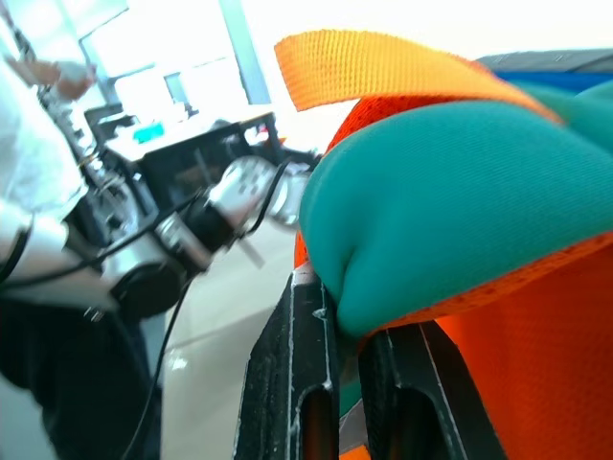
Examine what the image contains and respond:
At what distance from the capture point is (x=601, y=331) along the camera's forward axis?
0.245 ft

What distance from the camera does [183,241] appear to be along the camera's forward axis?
1.162ft

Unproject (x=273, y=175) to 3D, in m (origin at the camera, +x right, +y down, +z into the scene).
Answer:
(-0.026, -0.053, 0.374)

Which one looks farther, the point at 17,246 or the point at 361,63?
the point at 17,246

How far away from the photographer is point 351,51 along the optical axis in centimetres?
6.4

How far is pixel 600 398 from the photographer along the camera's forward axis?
77 millimetres

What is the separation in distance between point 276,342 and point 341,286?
1.6 centimetres

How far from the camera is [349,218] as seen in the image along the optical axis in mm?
66

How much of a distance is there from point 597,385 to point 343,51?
84 mm

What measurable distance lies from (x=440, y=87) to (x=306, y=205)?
0.107 ft

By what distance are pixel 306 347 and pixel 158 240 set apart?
32.0 cm

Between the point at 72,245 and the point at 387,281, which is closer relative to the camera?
the point at 387,281

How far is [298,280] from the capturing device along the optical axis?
76mm

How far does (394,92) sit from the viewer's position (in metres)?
0.06

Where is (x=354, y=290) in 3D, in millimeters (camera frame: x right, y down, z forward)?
(10, 11, 66)

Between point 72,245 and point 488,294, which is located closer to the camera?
point 488,294

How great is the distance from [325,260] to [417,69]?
0.123ft

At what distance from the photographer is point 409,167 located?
0.06 meters

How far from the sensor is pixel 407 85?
6.4cm

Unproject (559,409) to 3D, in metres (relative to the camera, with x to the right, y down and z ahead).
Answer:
(0.059, 0.041, 0.084)
